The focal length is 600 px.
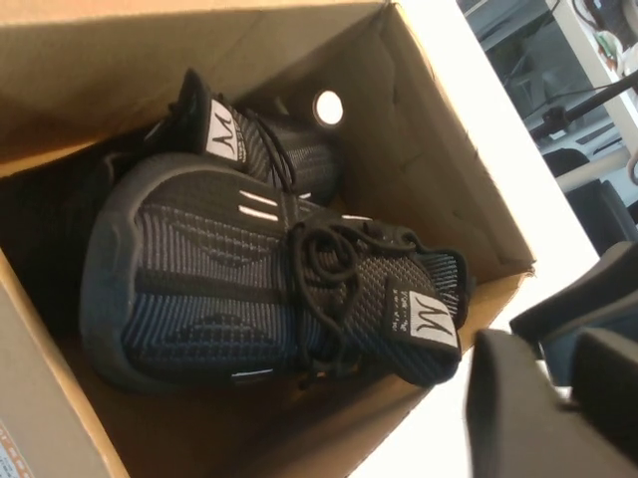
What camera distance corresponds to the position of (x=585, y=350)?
11.0 cm

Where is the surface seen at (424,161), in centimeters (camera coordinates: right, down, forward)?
(6.9, -5.8, 38.5)

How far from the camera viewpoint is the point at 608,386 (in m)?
0.10

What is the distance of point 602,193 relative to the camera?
1224mm

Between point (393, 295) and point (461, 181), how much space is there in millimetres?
129

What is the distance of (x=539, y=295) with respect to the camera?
0.65 metres

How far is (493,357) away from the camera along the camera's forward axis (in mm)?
97

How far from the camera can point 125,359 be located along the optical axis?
20.9cm

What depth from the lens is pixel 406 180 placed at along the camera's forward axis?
0.40 metres

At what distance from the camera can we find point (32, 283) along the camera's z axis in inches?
9.99

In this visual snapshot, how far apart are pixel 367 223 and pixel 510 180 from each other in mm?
457

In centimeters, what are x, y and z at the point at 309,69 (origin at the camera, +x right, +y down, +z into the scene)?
(-0.4, -12.0, 39.5)

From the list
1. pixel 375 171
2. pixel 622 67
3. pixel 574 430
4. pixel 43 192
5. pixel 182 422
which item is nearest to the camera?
pixel 574 430

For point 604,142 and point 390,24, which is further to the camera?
point 604,142

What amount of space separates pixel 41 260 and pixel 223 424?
14.5 cm

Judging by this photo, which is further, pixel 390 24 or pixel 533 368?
pixel 390 24

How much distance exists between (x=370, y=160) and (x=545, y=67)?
1.90m

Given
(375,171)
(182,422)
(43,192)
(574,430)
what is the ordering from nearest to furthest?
(574,430) → (43,192) → (182,422) → (375,171)

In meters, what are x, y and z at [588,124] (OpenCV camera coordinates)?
(0.584, -0.274, 1.306)

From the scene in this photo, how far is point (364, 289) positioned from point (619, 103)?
0.99 m

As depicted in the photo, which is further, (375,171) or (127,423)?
(375,171)

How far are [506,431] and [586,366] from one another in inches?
1.73

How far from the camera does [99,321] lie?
0.20m
